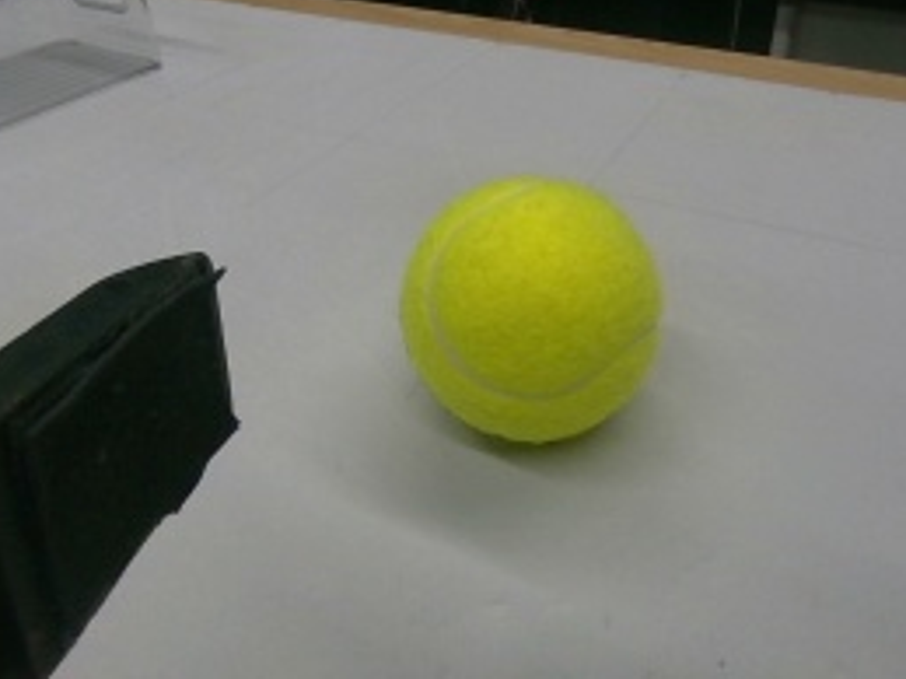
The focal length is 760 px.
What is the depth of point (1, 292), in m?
0.26
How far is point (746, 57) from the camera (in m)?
0.46
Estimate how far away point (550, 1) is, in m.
1.86
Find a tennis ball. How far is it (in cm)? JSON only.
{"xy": [533, 299], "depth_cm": 16.3}
